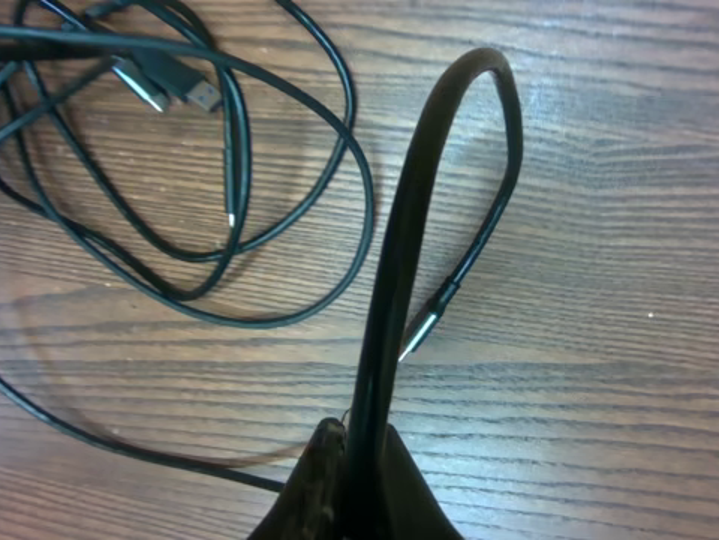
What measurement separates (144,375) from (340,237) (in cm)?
13.2

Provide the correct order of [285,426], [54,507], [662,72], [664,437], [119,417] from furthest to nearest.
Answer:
[54,507], [119,417], [285,426], [664,437], [662,72]

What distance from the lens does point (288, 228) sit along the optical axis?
0.228 meters

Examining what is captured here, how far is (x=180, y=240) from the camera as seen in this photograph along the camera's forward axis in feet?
0.794

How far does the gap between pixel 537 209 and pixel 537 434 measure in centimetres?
10.0

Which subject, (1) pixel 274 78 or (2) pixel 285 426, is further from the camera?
(2) pixel 285 426

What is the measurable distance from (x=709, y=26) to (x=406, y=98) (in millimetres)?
116

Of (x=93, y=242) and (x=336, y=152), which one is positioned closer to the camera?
(x=336, y=152)

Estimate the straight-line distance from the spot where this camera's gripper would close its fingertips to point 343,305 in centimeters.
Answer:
13.4

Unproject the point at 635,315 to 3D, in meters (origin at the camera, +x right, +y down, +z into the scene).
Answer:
(0.115, 0.019, 0.199)

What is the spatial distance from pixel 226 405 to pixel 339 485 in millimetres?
197

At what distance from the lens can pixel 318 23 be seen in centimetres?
21.0

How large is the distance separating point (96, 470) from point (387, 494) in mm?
274

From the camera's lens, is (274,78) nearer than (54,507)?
Yes

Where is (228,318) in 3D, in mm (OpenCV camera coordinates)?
(-64, 24, 241)

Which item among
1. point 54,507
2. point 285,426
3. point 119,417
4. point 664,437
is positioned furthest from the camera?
point 54,507

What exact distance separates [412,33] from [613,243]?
0.120m

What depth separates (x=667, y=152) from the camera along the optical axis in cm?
18.7

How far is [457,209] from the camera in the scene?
0.209 meters

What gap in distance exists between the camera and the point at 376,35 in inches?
8.07

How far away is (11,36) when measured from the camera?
0.238m

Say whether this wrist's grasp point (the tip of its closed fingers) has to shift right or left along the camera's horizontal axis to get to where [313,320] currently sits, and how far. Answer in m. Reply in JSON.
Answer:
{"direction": "left", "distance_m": 0.023}

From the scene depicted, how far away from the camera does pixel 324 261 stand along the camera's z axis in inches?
8.92

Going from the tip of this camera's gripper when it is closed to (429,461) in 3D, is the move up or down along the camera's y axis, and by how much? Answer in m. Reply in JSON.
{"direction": "down", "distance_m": 0.056}

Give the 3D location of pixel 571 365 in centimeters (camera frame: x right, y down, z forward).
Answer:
(9.2, 4.1, 20.8)

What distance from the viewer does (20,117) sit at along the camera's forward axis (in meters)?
0.244

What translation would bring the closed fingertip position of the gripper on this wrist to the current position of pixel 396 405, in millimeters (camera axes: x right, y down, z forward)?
(16, 30, 135)
